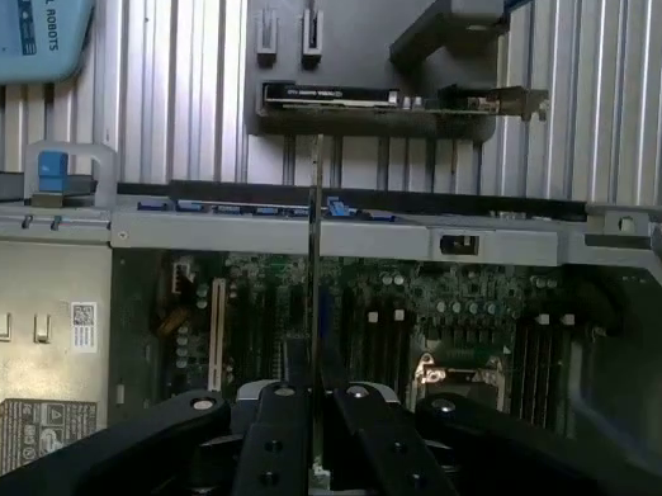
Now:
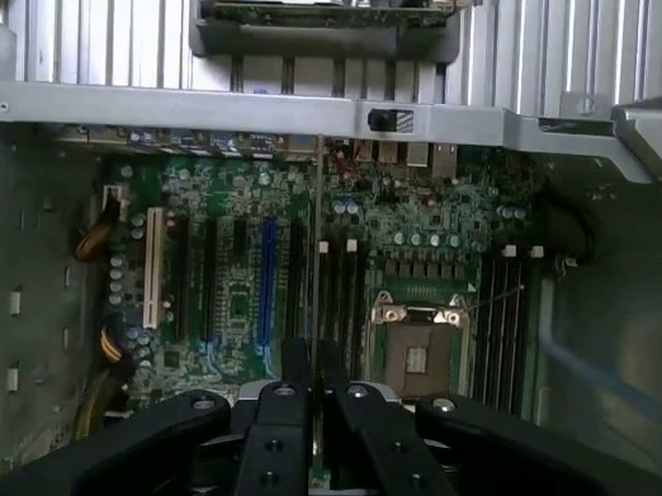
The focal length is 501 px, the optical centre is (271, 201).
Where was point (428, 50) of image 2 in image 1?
[466, 130]
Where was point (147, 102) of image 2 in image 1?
[244, 230]
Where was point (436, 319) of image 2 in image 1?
[474, 379]
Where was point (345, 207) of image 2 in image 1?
[392, 278]
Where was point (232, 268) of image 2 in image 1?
[288, 333]
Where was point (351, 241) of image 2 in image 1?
[399, 311]
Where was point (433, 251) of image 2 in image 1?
[471, 317]
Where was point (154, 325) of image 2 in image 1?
[218, 388]
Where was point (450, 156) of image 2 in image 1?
hidden
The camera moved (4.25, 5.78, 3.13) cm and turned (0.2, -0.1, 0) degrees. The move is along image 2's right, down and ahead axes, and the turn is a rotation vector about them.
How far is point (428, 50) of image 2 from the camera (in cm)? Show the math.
Same point in image 1: (466, 130)
Lens distortion: small
Corrected for the turn = (466, 130) rotated by (-0.2, 0.1, 0) degrees = (467, 132)
Parallax in y = 132 - 50 = 82 px
Pixels from centre = 132 - 201 = -69 px
Depth = (focal length * move down - pixels from centre * move ahead) / parallax = (501 * 5.78 - (-69) * 3.13) / 82 = (2895.78 - (-215.97)) / 82 = 3111.75 / 82 = 37.9 cm
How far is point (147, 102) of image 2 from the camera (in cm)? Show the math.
Same point in image 1: (244, 230)
Lens distortion: small
Corrected for the turn = (244, 230) rotated by (-0.2, 0.1, 0) degrees = (245, 232)
Parallax in y = 232 - 102 = 130 px
Pixels from centre = 232 - 201 = 31 px
Depth = (focal length * move down - pixels from centre * move ahead) / parallax = (501 * 5.78 - 31 * 3.13) / 130 = (2895.78 - 97.03) / 130 = 2798.75 / 130 = 21.5 cm
